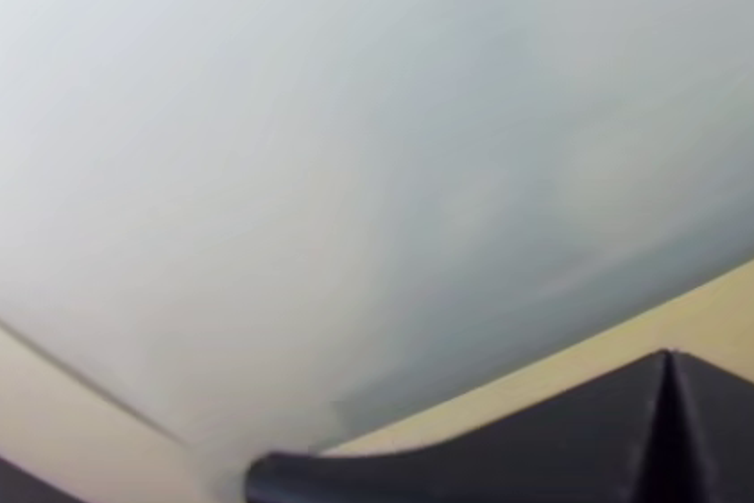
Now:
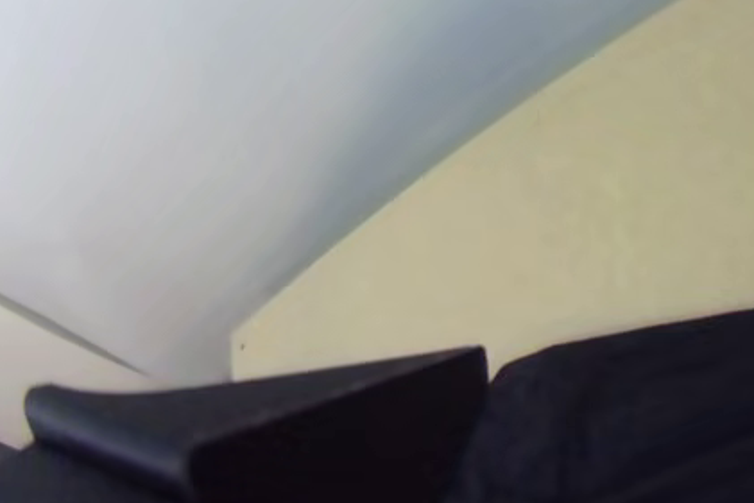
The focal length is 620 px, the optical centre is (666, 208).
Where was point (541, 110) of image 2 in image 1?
[668, 326]
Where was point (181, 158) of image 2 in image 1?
[273, 288]
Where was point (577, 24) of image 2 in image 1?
[687, 217]
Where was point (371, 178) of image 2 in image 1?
[464, 329]
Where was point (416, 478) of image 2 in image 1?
on the gripper
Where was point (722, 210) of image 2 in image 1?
out of view
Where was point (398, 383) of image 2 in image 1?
on the gripper
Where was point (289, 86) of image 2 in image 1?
[400, 244]
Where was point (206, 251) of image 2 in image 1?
[281, 367]
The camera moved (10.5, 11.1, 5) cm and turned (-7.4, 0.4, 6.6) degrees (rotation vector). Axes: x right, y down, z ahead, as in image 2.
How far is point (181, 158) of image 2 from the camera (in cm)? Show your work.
In image 1: (273, 288)
Lens distortion: too large to triangulate
Estimated depth ≈ 49.8 cm
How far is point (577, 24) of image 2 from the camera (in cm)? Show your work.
In image 1: (687, 217)
Lens distortion: too large to triangulate
Estimated depth ≈ 60.6 cm
